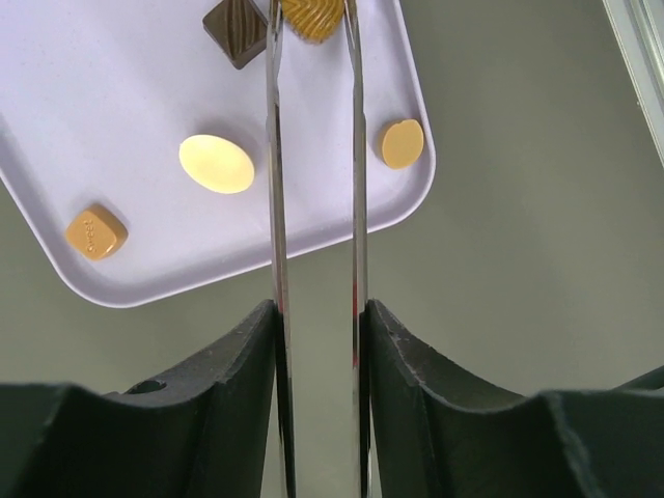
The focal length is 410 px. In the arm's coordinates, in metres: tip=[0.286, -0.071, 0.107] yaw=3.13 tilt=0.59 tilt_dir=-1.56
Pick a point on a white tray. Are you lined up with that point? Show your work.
White tray: pixel (109, 82)
Where the gripper would land: (325, 246)
Gap right in the picture: about -0.113 m
Gap up in the picture: about 0.086 m
Picture right, in the arm's axes = (cos(yaw), sin(yaw)) = (cos(3.13), sin(3.13)) = (-1.000, 0.012)
Picture up, in the arm's axes = (-sin(yaw), cos(yaw)) = (-0.012, -1.000)
Move = gap right * picture right + gap up * picture up = -0.113 * (-1.000, 0.012) + 0.086 * (-0.012, -1.000) = (0.112, -0.087) m
Goal = tip + move = (0.286, -0.071) + (0.112, -0.087) = (0.398, -0.158) m
Length of the move = sqrt(0.112^2 + (-0.087)^2) = 0.142 m
Lined up (within 0.02 m)? 0.142 >= 0.02, so no
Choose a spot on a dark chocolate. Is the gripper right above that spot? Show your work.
Dark chocolate: pixel (239, 28)
Where the gripper would land: (325, 246)
Gap right in the picture: about -0.042 m
Gap up in the picture: about 0.110 m
Picture right, in the arm's axes = (cos(yaw), sin(yaw)) = (cos(3.13), sin(3.13)) = (-1.000, 0.012)
Picture up, in the arm's axes = (-sin(yaw), cos(yaw)) = (-0.012, -1.000)
Move = gap right * picture right + gap up * picture up = -0.042 * (-1.000, 0.012) + 0.110 * (-0.012, -1.000) = (0.041, -0.111) m
Goal = tip + move = (0.286, -0.071) + (0.041, -0.111) = (0.327, -0.182) m
Length of the move = sqrt(0.041^2 + (-0.111)^2) = 0.118 m
Lined up (within 0.02 m)? 0.118 >= 0.02, so no
